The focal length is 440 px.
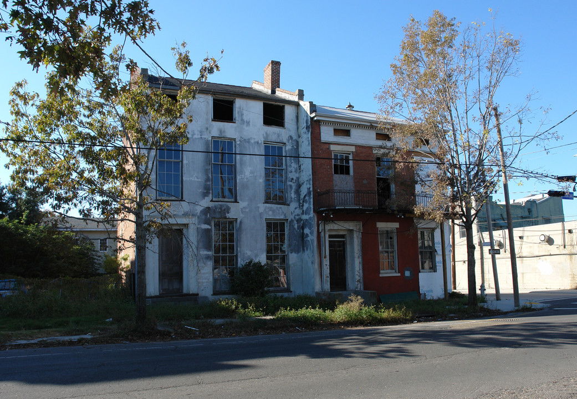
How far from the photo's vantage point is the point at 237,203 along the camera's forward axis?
1911 centimetres

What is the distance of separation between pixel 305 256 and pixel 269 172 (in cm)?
416

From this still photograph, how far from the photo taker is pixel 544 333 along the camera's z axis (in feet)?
34.7

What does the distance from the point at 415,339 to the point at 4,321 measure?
40.0 feet

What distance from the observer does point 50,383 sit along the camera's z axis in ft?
21.1

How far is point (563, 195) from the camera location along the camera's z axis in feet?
65.8

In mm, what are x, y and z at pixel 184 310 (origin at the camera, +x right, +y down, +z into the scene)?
(-3531, 3767, 14992)

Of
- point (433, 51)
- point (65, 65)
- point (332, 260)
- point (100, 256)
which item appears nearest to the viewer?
point (65, 65)

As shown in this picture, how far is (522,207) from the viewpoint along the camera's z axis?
150 feet

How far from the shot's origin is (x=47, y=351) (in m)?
9.67

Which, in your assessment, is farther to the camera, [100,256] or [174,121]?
[100,256]

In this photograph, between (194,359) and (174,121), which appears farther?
(174,121)

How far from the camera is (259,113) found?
20156 millimetres

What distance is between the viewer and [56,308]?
1462 centimetres

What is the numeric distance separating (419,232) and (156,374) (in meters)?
17.7

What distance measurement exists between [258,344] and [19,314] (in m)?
9.03

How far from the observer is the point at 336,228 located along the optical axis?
66.5 ft

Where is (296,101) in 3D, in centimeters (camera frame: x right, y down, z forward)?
(40, -469, 2097)

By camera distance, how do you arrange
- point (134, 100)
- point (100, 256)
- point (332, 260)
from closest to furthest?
point (134, 100) → point (332, 260) → point (100, 256)

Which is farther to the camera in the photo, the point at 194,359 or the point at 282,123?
the point at 282,123

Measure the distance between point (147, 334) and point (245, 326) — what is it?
2.86 meters

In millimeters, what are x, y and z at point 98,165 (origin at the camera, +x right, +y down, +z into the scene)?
(-5166, -914, 11992)

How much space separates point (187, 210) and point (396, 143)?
9269mm
